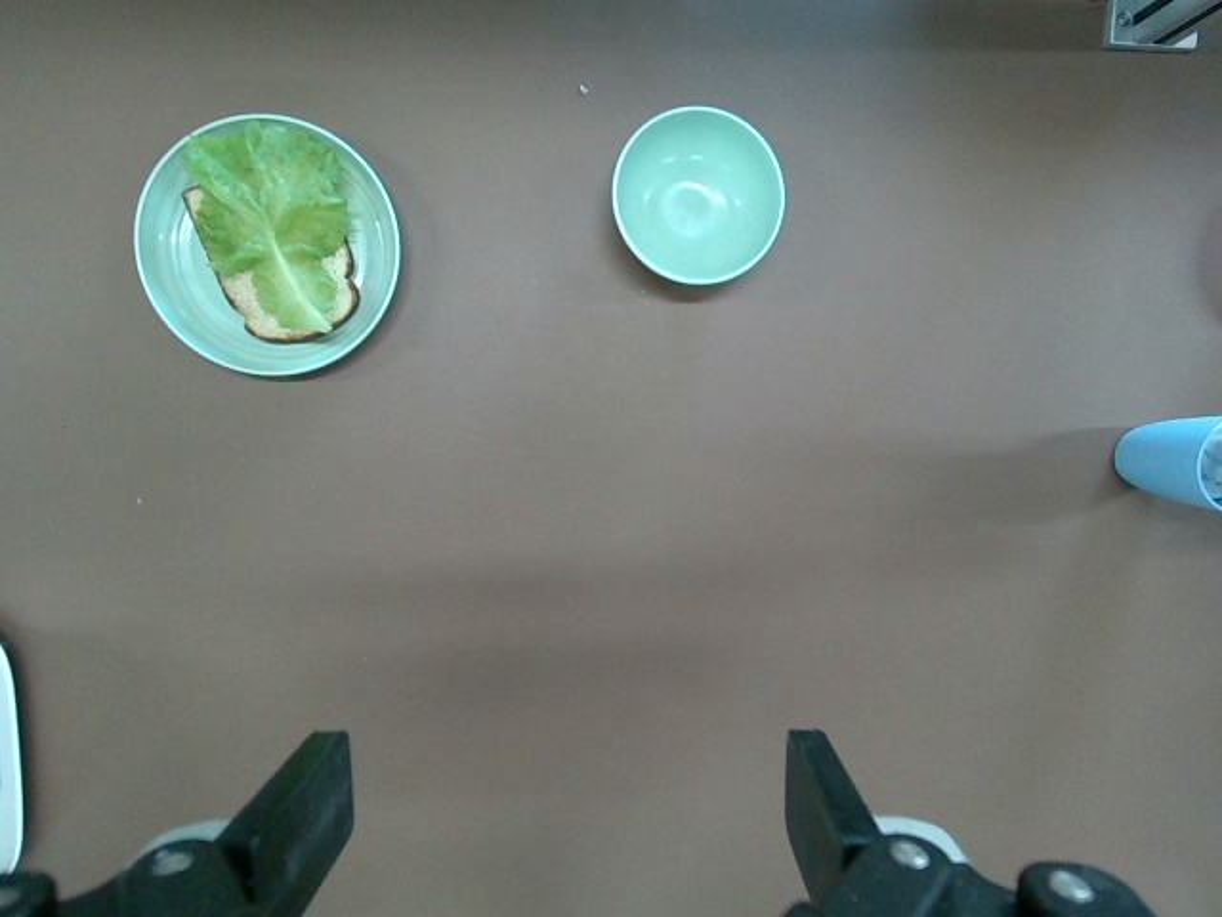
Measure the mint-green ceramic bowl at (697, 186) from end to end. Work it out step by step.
True size ≈ 13.3 cm
Opposite edges: (698, 107), (698, 283)
Size in the image = 283 - 107 = 176 px
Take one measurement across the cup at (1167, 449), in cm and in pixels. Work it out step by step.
True size ≈ 6.5 cm
Opposite edges: (1167, 421), (1167, 497)
Size in the image = 497 - 421 = 76 px
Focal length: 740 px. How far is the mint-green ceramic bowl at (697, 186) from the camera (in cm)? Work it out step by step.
Depth = focal length × true size / size in the image = 740 × 13.3 / 176 = 55.9 cm
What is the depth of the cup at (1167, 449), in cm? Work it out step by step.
Depth = focal length × true size / size in the image = 740 × 6.5 / 76 = 63.3 cm
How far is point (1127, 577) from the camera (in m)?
0.682
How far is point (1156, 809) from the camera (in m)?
0.705
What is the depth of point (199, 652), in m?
0.614
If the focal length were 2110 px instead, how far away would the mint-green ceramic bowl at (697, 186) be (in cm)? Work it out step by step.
Depth = focal length × true size / size in the image = 2110 × 13.3 / 176 = 159.4 cm
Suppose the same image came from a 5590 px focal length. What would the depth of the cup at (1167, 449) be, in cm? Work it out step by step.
Depth = focal length × true size / size in the image = 5590 × 6.5 / 76 = 478.1 cm
